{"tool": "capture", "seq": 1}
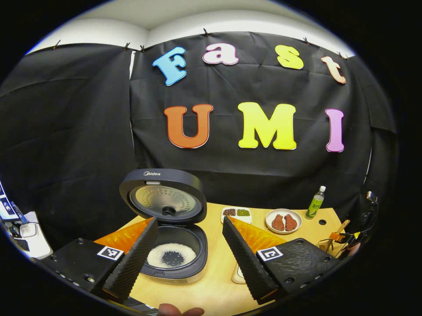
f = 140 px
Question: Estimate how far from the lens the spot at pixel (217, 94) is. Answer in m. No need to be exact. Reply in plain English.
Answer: The picture puts the spot at pixel (217, 94) at a depth of 0.72 metres.

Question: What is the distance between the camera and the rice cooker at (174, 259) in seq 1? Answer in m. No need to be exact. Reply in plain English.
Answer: Relative to the camera, the rice cooker at (174, 259) in seq 1 sits at a depth of 0.31 metres.

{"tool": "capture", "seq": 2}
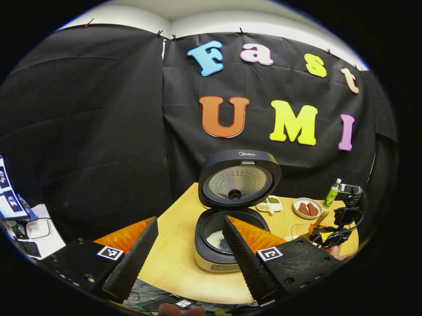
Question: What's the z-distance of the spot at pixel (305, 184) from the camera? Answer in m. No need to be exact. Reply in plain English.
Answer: The z-distance from the camera to the spot at pixel (305, 184) is 0.81 metres.

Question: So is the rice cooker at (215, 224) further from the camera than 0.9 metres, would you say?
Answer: nope

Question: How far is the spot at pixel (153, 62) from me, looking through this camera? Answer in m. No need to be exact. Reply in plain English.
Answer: Judging by eye, the spot at pixel (153, 62) is 0.68 metres from the camera.

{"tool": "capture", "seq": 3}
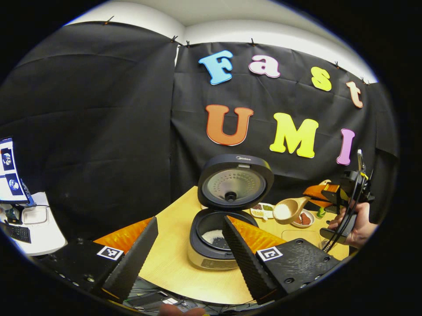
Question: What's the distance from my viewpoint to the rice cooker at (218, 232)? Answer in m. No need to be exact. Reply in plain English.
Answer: The rice cooker at (218, 232) has a depth from the camera of 0.44 metres.

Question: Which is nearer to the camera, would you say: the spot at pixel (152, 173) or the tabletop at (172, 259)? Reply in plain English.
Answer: When the spot at pixel (152, 173) and the tabletop at (172, 259) are compared by distance to the camera, the closer is the tabletop at (172, 259).

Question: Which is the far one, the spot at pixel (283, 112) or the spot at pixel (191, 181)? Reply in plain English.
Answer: Of the two, the spot at pixel (283, 112) and the spot at pixel (191, 181), the farther is the spot at pixel (191, 181).

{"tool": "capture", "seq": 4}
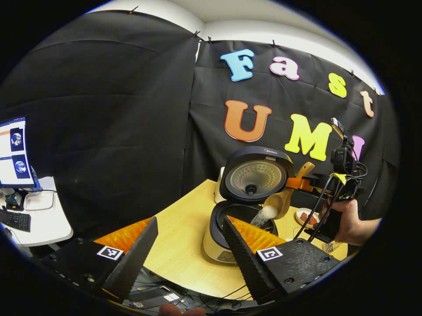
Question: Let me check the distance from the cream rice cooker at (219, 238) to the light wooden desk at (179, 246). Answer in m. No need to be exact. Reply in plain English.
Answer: The light wooden desk at (179, 246) lies at a distance from the cream rice cooker at (219, 238) of about 0.16 metres.

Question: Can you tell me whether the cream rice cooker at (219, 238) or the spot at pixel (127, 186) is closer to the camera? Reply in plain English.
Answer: Of the cream rice cooker at (219, 238) and the spot at pixel (127, 186), the shallower in depth is the cream rice cooker at (219, 238).

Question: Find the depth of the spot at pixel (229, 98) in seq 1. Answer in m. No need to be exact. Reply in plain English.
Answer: The camera is separated from the spot at pixel (229, 98) in seq 1 by 0.71 metres.

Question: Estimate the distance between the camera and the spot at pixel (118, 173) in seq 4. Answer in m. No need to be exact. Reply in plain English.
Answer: Relative to the camera, the spot at pixel (118, 173) in seq 4 sits at a depth of 0.66 metres.

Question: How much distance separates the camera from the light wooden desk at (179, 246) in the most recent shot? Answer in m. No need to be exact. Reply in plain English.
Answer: The light wooden desk at (179, 246) in the most recent shot appears at a camera distance of 0.36 metres.

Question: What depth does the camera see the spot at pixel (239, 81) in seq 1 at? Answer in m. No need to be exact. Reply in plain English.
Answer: The picture puts the spot at pixel (239, 81) in seq 1 at a depth of 0.67 metres.

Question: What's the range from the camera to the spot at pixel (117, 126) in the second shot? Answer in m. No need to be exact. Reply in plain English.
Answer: The spot at pixel (117, 126) in the second shot appears at a camera distance of 0.61 metres.

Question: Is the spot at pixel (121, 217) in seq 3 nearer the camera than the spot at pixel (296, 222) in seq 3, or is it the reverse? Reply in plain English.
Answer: Of the spot at pixel (121, 217) in seq 3 and the spot at pixel (296, 222) in seq 3, the one in front from the camera's view is the spot at pixel (296, 222) in seq 3.

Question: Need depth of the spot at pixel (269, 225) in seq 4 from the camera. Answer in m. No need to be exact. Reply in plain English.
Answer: The camera is separated from the spot at pixel (269, 225) in seq 4 by 0.36 metres.

